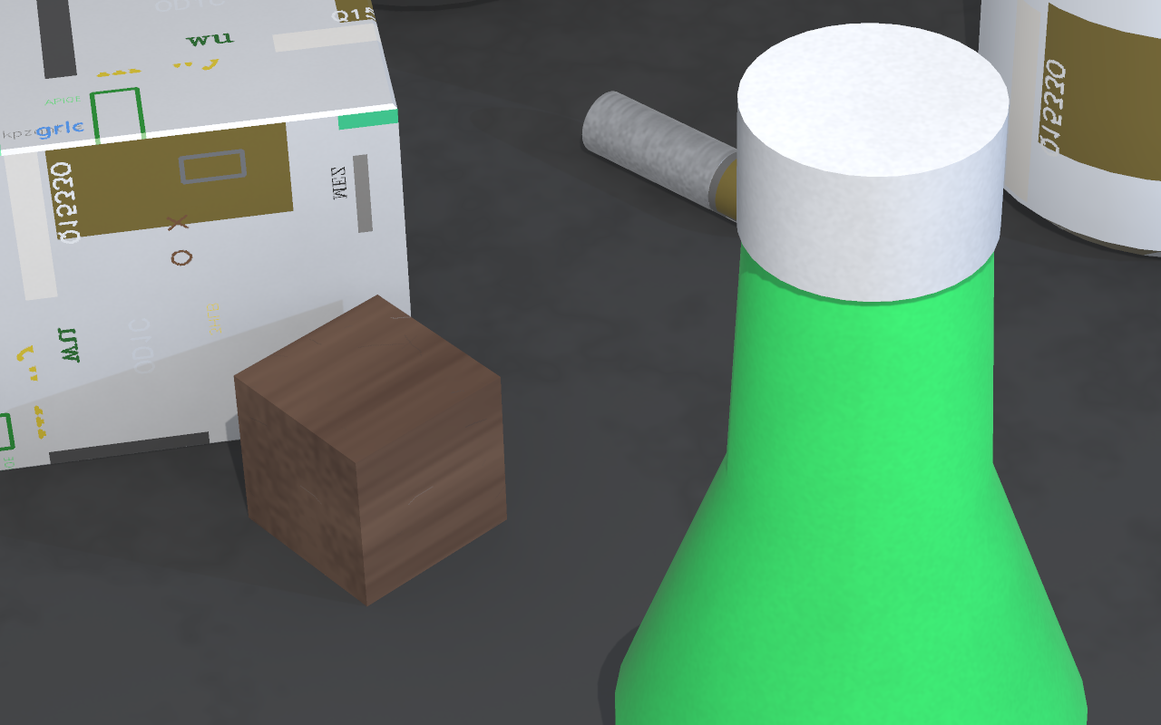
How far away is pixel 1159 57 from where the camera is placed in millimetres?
708

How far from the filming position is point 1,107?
26.09 inches

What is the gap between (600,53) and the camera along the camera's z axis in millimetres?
811

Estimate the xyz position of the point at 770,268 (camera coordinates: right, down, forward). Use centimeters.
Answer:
(2.1, -1.0, 39.1)

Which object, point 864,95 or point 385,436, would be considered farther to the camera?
point 385,436

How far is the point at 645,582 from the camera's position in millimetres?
669

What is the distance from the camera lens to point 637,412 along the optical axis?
709mm

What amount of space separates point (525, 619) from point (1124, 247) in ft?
0.543

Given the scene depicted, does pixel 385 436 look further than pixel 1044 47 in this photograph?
No

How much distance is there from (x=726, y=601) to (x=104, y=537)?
284mm

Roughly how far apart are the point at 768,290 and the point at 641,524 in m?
0.291

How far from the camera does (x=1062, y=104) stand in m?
0.727

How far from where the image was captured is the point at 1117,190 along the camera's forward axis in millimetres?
731

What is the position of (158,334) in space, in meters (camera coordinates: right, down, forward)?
(-0.082, -0.005, 0.684)

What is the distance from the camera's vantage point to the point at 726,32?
0.816 m

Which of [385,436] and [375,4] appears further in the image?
[375,4]

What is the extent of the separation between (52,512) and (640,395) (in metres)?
0.121
